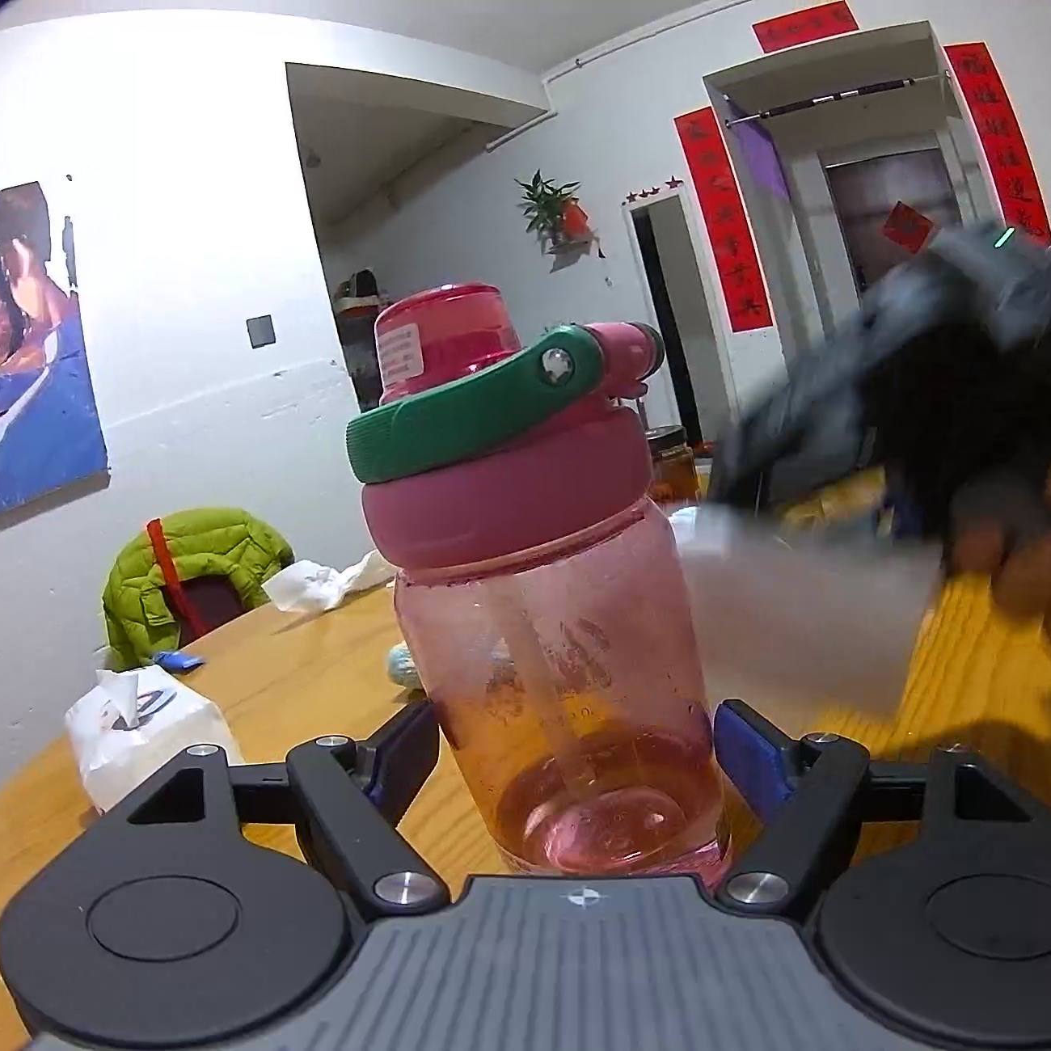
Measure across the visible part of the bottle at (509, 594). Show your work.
Actual size: about 5.7 cm
Edges: (396, 610), (680, 571)
Size in the image = sqrt((680 - 396)^2 + (610 - 571)^2) = 287 px
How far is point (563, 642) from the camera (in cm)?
10.8
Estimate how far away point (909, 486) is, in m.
0.161
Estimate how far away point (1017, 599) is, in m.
0.143
